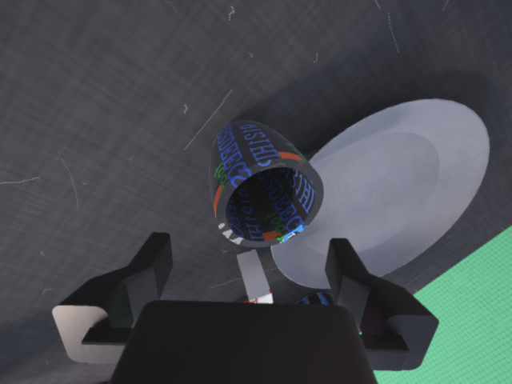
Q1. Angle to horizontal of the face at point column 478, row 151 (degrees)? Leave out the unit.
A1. 37

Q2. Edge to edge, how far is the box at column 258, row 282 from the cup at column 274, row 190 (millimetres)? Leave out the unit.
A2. 83

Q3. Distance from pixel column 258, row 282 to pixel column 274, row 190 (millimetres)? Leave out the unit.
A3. 95

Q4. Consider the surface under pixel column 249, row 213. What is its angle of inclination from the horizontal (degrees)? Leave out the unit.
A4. 87

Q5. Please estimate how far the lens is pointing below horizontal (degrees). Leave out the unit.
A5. 50

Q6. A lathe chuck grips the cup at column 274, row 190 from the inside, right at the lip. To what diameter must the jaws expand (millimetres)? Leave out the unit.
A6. 50

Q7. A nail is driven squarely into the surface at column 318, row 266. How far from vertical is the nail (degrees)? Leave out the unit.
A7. 24

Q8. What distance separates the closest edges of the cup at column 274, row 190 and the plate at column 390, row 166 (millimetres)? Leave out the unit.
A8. 12

